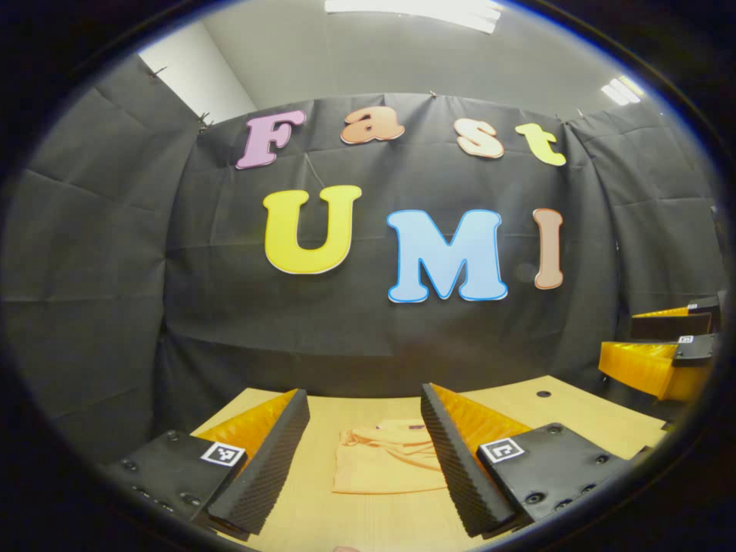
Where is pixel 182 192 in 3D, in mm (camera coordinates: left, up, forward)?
(918, 485, 892)

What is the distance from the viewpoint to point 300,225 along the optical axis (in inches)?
32.93

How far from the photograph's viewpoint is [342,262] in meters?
0.805

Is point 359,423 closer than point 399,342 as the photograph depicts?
Yes

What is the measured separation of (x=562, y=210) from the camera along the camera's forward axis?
0.779m

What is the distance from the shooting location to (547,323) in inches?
29.23

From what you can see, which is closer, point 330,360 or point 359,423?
point 359,423

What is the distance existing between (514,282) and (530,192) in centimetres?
44.9

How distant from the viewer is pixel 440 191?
0.821 meters

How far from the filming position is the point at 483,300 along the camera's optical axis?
75.8 centimetres

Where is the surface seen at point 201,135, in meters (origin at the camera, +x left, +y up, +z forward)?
(1.004, 0.986, 0.990)

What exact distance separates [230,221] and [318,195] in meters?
0.379

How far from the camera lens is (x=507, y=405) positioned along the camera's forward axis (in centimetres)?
57.5

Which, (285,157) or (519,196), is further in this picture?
(285,157)

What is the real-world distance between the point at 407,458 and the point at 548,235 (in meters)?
0.953

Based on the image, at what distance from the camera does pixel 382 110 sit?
951 millimetres

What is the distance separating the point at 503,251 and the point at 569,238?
1.235 ft
